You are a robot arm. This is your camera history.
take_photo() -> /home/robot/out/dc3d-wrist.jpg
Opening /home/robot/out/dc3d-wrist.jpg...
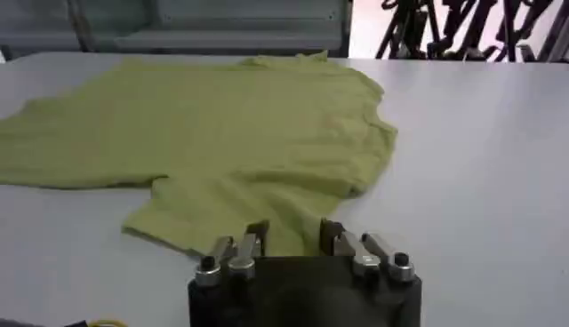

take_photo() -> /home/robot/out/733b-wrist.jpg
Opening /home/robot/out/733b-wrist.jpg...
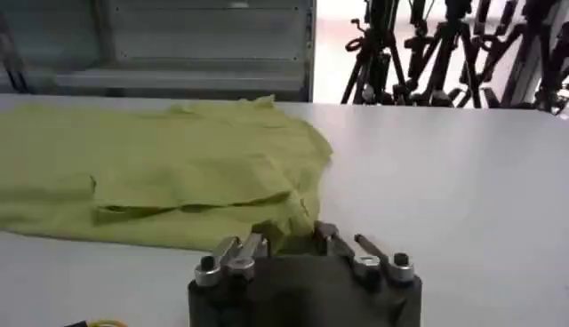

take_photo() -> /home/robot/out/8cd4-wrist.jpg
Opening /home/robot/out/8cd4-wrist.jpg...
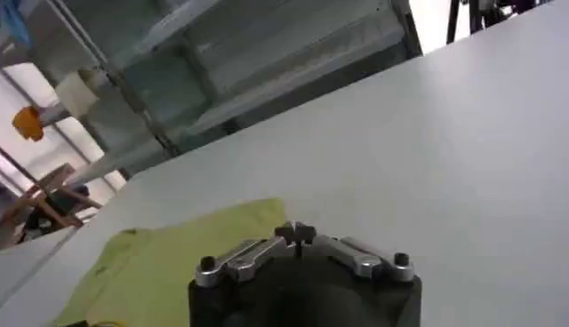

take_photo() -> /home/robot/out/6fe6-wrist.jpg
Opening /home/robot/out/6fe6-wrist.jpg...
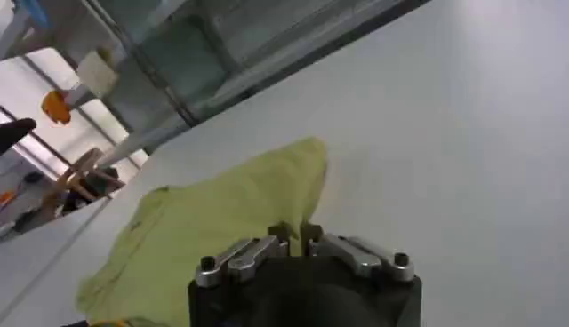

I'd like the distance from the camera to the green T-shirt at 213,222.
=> Approximately 30.7 cm
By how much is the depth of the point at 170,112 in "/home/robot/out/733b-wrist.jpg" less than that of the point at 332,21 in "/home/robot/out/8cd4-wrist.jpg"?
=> 73.8 cm
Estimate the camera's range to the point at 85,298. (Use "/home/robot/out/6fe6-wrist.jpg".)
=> Approximately 35.1 cm
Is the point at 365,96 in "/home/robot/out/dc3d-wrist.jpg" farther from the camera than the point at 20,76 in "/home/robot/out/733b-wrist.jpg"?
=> No
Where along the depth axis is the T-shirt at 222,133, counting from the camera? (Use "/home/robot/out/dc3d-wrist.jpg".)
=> Approximately 35.9 cm
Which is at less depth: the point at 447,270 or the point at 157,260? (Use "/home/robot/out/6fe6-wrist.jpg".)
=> The point at 447,270
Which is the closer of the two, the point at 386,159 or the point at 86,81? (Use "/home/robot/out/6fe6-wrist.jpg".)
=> The point at 386,159
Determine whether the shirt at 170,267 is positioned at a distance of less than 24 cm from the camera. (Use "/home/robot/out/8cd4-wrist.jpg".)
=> No
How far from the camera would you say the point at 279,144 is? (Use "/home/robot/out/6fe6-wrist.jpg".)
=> Approximately 36.8 cm
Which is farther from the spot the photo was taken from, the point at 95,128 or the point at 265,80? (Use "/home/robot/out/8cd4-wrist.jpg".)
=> The point at 95,128
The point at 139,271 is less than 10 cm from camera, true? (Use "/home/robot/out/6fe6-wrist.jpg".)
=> No
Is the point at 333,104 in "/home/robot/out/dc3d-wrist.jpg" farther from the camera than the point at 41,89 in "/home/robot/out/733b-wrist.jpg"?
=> No
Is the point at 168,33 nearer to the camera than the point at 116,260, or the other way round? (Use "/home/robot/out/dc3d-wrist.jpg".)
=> The point at 116,260
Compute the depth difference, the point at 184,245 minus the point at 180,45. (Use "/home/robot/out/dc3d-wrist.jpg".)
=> Approximately -92.0 cm
